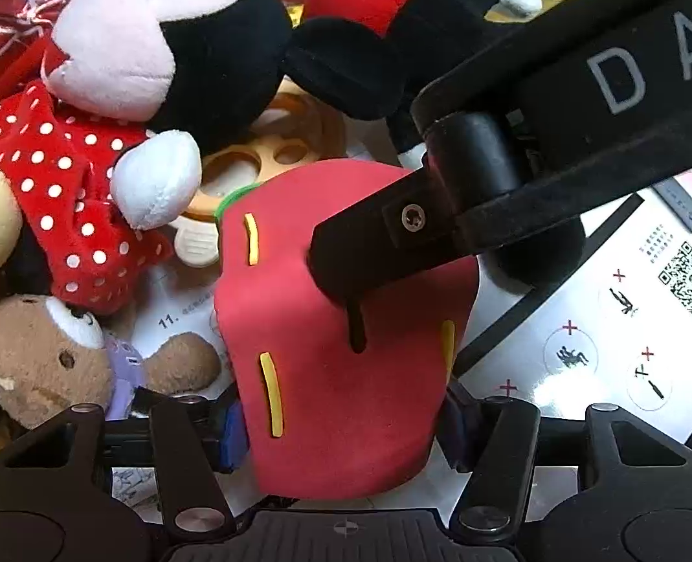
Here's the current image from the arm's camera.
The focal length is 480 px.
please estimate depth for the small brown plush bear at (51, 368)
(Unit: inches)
Around 5.4 inches.

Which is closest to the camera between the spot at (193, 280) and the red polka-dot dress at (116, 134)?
The red polka-dot dress at (116, 134).

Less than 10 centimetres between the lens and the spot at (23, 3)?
Nope.

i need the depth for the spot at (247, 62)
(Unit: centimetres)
Around 16.8 centimetres.

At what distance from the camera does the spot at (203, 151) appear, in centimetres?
Around 19.5 centimetres.

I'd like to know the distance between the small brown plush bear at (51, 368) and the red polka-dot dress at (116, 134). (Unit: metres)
Around 0.091 metres.

